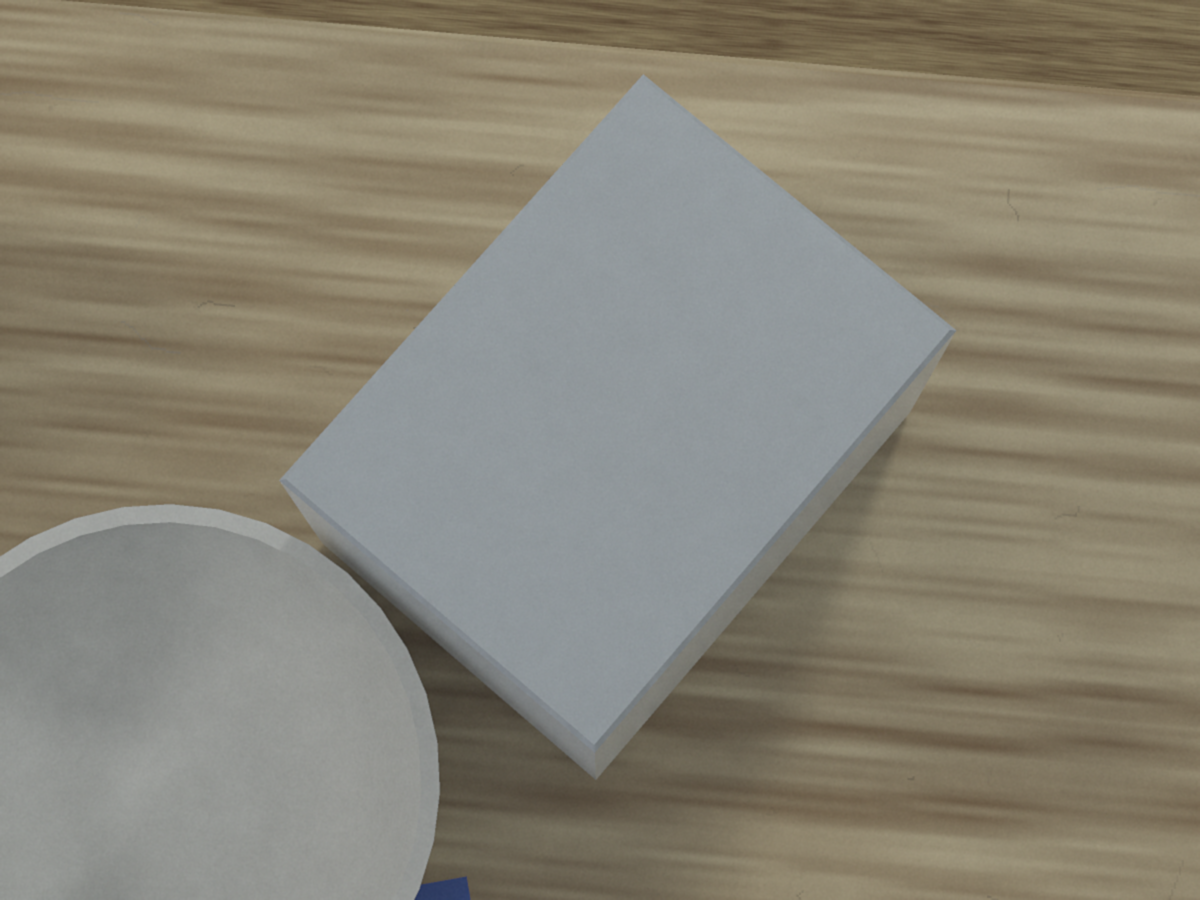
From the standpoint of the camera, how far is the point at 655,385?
0.40m

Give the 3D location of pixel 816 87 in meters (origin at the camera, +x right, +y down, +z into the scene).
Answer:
(0.040, -0.067, 0.480)

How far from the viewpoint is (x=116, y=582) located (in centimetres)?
44.8

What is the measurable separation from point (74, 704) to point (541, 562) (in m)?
0.10

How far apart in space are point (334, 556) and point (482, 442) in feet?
0.23

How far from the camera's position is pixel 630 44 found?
4.537 ft

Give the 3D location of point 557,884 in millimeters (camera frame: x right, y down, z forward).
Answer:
(-7, 75, 453)

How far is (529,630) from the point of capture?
396 mm

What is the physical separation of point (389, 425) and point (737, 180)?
6.7 cm

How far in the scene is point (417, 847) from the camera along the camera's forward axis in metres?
0.42

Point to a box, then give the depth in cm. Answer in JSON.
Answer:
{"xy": [618, 424], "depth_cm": 40.2}

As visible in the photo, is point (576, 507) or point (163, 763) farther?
point (163, 763)

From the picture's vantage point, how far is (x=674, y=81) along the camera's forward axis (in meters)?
0.48

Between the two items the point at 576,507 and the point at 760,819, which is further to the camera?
the point at 760,819

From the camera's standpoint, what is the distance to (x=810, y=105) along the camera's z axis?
18.88 inches

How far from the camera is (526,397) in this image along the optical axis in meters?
0.40

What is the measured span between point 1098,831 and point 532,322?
0.14 metres
